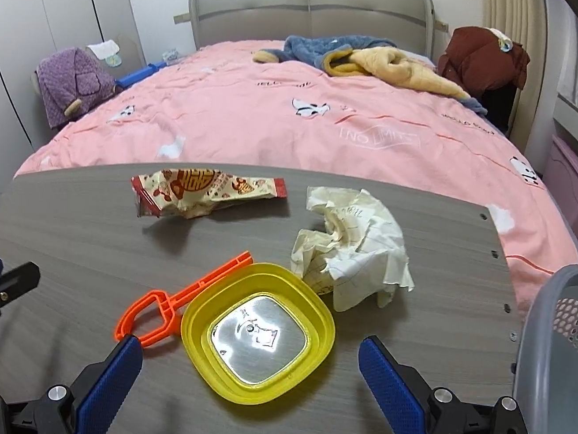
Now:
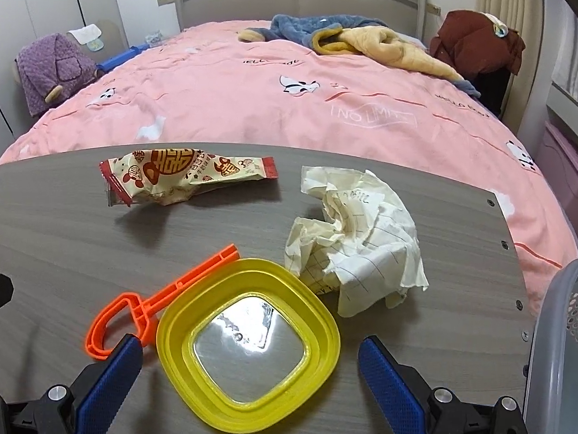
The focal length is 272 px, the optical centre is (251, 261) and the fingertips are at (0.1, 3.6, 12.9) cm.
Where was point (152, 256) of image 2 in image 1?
[176, 261]
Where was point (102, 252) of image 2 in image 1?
[130, 257]
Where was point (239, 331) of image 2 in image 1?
[251, 325]
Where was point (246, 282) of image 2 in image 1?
[258, 284]
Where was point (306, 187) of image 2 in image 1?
[310, 204]
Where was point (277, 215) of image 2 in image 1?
[286, 229]
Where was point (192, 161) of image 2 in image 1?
[212, 180]
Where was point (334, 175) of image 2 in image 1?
[335, 194]
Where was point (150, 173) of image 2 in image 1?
[176, 190]
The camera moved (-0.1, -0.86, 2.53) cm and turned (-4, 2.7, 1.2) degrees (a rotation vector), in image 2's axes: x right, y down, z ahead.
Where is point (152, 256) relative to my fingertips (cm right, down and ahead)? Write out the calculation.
Match in image 1: (176, 261)
Lens distortion: small
With the camera's turn undone = (176, 261) rotated by (4, -2.7, -1.2) degrees = (162, 244)
Disparity in y = 244 − 256 = -12 px
Pixels from centre = 244 − 261 = -17 px
Depth = (focal length × move down − pixels from centre × move ahead) / disparity = (272 × (-0.86) − (-17) × 2.53) / (-12) = (-233.92 − (-43.01)) / (-12) = -190.91 / (-12) = 15.9 cm
Right of the camera ≈ -6.0 cm
Down from the camera ≈ -0.3 cm
From the fingertips = (right, down, depth) − fingertips = (-6.0, -0.3, 15.9) − (0.1, 3.6, 12.9) = (-6.1, -3.9, 3.0) cm
Between the fingers? no
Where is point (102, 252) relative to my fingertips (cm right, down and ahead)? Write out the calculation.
Match in image 1: (130, 257)
Lens distortion: too large to triangulate
Estimated depth ≈ 16.7 cm
Right of the camera ≈ -10.2 cm
Down from the camera ≈ -0.6 cm
From the fingertips = (right, down, depth) − fingertips = (-10.2, -0.6, 16.7) − (0.1, 3.6, 12.9) = (-10.3, -4.2, 3.8) cm
Between the fingers? no
